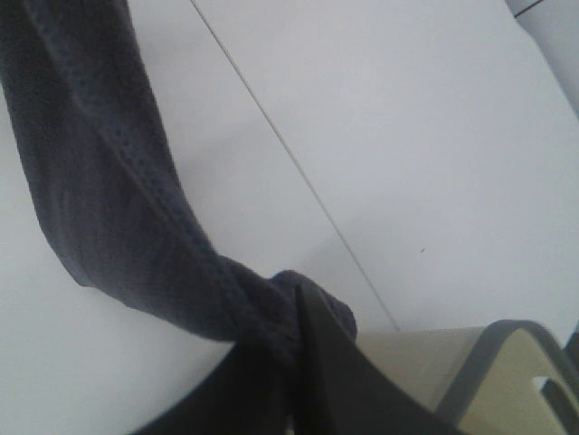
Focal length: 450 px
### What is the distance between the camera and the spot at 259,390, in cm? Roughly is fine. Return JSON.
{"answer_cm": 7}

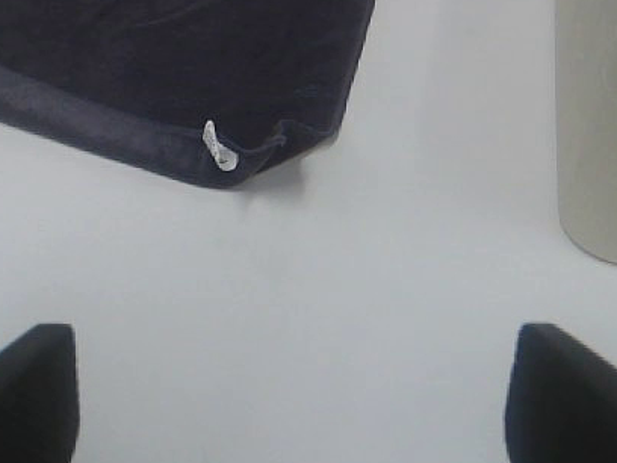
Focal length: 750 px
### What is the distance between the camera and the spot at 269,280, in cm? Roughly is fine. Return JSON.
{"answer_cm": 43}

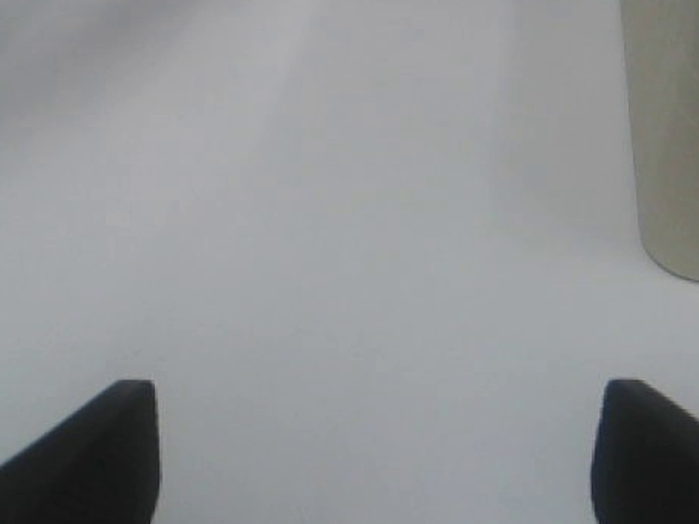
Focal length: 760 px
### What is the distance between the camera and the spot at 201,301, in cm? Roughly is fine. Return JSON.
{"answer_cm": 45}

